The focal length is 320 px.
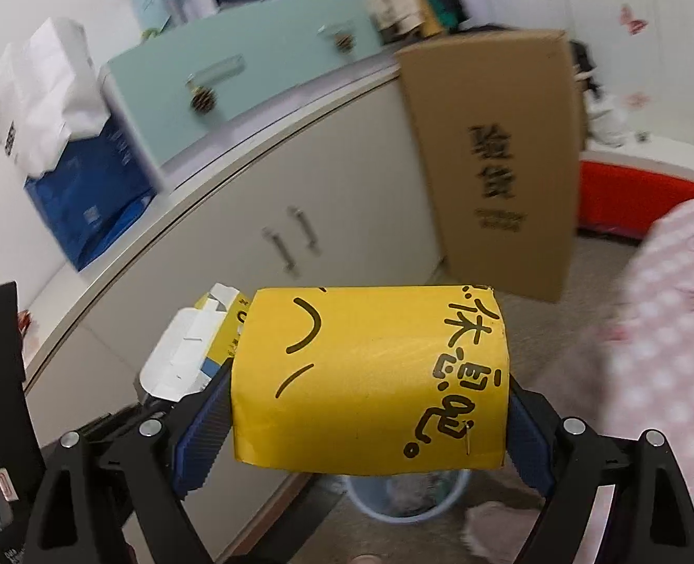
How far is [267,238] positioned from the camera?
58.0 centimetres

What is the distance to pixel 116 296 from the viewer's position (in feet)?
1.270

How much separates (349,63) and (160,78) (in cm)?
50.6

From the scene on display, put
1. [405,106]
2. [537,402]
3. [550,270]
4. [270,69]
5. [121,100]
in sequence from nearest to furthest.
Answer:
[537,402], [121,100], [270,69], [405,106], [550,270]

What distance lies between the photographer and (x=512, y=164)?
0.709 m

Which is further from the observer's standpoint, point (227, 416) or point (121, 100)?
point (121, 100)

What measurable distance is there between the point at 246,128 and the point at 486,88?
0.552 m

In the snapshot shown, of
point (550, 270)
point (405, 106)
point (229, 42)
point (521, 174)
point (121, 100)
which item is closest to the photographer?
point (121, 100)

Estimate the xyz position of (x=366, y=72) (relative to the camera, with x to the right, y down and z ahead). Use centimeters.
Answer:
(4.9, -60.4, 78.8)

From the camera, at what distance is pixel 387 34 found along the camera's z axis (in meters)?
0.762

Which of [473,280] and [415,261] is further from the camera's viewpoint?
[473,280]

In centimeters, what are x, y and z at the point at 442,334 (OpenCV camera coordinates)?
(3.1, 1.7, 10.1)

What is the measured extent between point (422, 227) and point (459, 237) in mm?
130

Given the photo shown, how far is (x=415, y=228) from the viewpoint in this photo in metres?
0.970

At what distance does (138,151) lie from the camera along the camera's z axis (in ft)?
1.556

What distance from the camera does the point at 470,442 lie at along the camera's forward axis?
87 mm

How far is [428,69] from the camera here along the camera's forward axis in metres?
0.647

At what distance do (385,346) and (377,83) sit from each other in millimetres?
787

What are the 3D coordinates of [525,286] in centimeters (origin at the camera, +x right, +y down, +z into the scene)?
(59.7, 1.8, 96.0)

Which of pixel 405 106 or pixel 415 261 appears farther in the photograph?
pixel 415 261

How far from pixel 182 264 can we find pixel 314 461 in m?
0.457

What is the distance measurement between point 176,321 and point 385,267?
2.462ft

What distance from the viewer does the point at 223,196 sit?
49.2 centimetres
